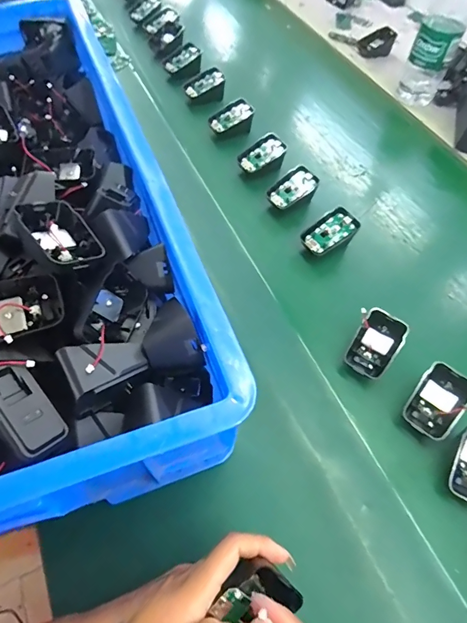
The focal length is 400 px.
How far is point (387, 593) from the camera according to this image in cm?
32.4

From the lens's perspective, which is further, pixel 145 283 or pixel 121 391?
pixel 145 283

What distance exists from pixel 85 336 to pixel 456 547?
36.1 cm

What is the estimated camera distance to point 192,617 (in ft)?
0.82

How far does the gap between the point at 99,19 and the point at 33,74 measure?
1.251ft

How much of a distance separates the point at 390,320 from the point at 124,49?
76.4 cm

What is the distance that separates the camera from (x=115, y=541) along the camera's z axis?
0.38 m

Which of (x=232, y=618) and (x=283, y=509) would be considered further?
(x=283, y=509)

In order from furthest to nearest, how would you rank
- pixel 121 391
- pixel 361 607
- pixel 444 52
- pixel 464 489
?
pixel 444 52 → pixel 464 489 → pixel 361 607 → pixel 121 391

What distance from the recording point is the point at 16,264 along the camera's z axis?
0.33m

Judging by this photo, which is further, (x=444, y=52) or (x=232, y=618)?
(x=444, y=52)

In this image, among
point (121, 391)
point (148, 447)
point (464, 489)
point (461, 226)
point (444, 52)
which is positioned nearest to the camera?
point (148, 447)

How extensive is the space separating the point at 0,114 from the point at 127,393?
425 millimetres

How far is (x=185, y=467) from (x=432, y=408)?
0.25 m

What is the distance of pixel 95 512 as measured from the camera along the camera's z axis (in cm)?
37.6

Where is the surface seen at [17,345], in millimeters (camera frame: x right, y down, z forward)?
(-151, 24, 282)

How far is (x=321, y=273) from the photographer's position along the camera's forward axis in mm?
529

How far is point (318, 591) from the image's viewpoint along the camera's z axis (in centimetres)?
34.3

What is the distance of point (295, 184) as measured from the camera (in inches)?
21.57

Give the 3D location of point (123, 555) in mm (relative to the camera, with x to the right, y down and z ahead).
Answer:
(-103, 227, 375)

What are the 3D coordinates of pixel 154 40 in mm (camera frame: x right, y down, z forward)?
(-153, -525, 779)

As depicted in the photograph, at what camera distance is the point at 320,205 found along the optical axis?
564mm

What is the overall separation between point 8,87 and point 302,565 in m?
0.67
